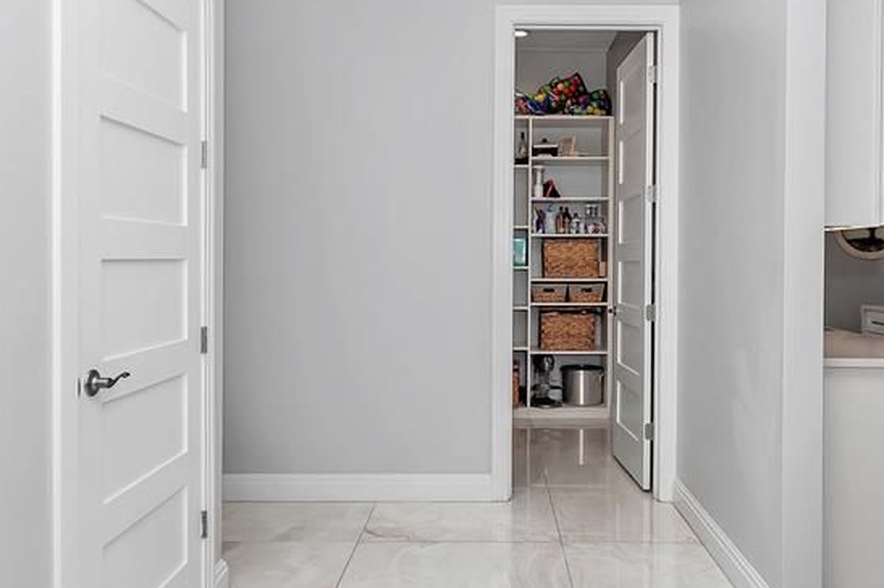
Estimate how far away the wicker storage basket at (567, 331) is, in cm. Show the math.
Edges: (537, 332), (597, 332)
Real span ≈ 41.8 cm
Span in the image = 597 - 537 = 60 px
Focal length ≈ 940 px
Depth = focal length · real span / span in the image = 940 · 41.8 / 60 = 654.9 cm
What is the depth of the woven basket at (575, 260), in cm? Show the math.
Edges: (541, 258), (601, 258)
Real span ≈ 41.8 cm
Span in the image = 601 - 541 = 60 px
Depth = focal length · real span / span in the image = 940 · 41.8 / 60 = 654.9 cm
